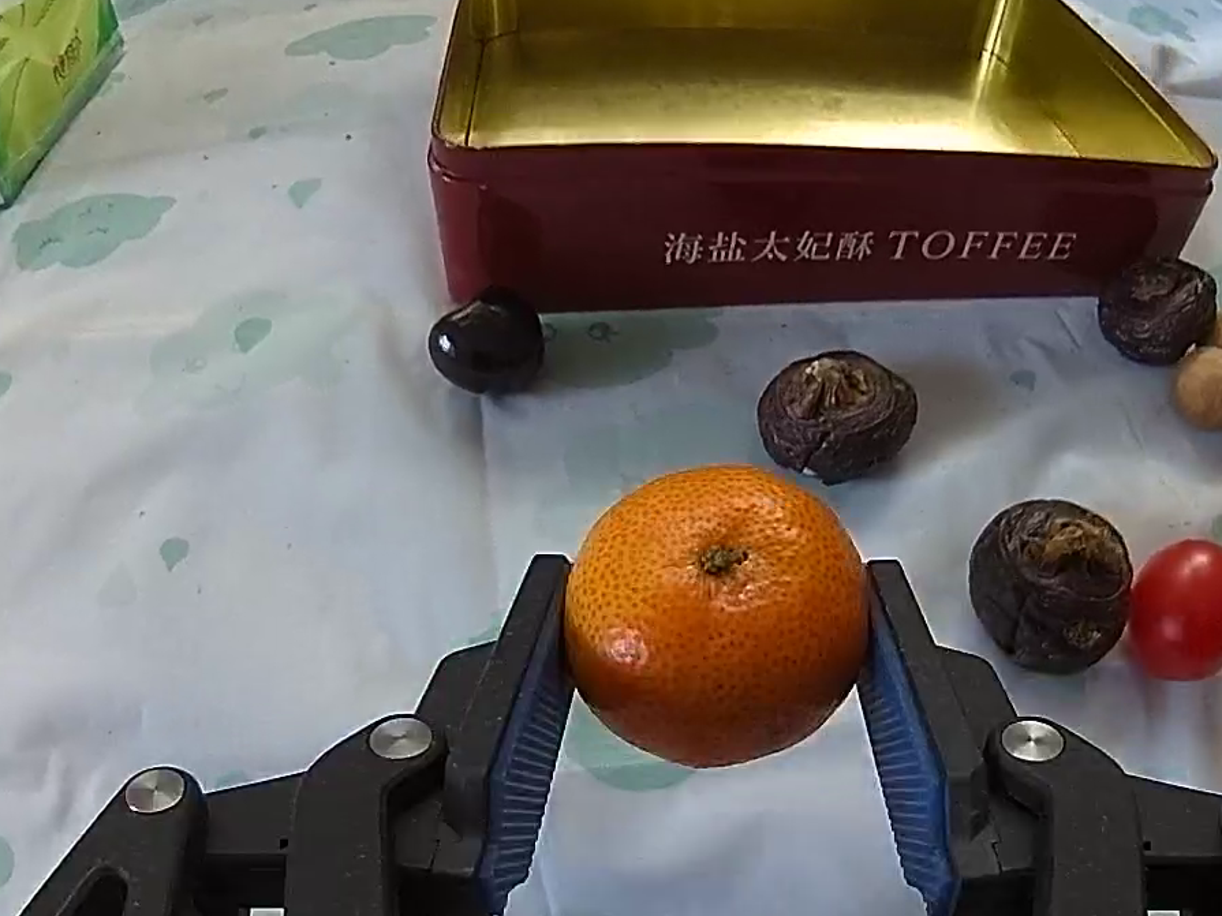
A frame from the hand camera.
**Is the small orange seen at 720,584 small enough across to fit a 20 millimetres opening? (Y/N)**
N.

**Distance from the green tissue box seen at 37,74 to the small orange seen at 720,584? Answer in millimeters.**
Approx. 342 millimetres.

